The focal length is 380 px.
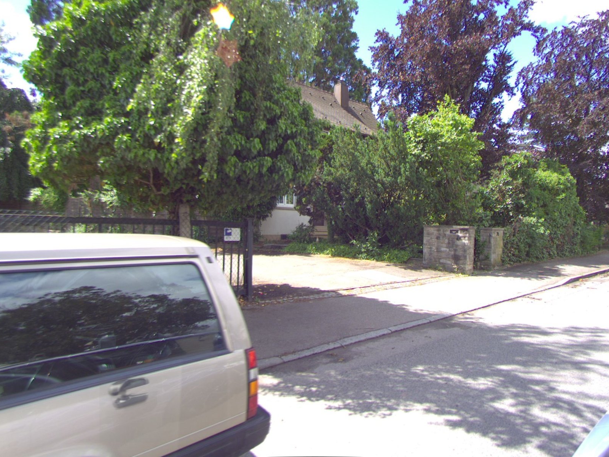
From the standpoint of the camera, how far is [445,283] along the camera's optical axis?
916 cm

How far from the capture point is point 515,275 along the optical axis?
10.5 meters

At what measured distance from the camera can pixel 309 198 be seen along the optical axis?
46.4 feet

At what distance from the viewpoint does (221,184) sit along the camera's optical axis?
5.93 metres

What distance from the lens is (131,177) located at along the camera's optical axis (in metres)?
5.38

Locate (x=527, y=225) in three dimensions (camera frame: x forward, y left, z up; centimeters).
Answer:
(1300, -782, 11)

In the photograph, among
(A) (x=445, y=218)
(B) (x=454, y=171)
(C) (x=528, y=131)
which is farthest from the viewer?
(C) (x=528, y=131)

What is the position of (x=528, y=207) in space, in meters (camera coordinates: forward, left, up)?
(13.90, -8.42, 0.75)

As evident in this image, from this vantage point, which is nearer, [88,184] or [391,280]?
[88,184]

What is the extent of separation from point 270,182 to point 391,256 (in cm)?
799

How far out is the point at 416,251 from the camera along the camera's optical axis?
12.6m

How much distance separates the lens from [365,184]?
12.3m

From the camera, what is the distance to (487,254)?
39.5ft

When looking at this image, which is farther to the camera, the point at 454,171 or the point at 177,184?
the point at 454,171

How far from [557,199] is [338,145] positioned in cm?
912

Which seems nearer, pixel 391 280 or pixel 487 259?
pixel 391 280

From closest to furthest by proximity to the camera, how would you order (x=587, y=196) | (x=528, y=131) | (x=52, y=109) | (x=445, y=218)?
1. (x=52, y=109)
2. (x=445, y=218)
3. (x=587, y=196)
4. (x=528, y=131)

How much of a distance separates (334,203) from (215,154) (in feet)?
33.0

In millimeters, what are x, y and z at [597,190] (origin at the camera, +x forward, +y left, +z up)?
(19250, -15315, 1905)

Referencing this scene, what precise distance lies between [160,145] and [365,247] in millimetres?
9767

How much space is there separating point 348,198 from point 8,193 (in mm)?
21410

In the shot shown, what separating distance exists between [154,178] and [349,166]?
25.9ft

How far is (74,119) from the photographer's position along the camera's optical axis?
15.6 feet
